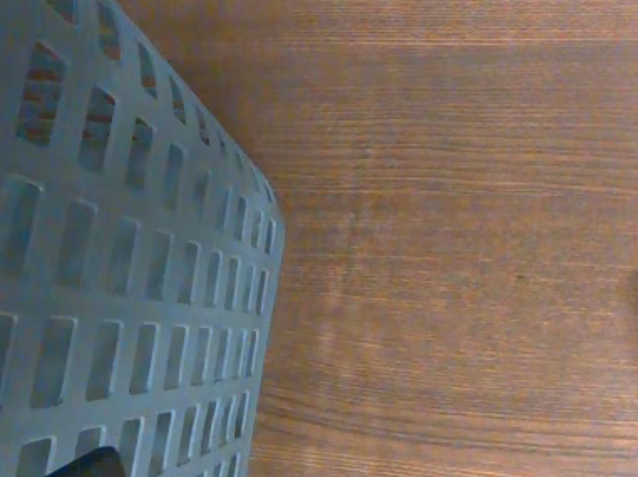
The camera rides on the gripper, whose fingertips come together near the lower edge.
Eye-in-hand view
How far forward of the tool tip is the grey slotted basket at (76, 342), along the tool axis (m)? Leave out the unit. 0.074
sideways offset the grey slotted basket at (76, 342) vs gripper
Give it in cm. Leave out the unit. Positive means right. -10.2
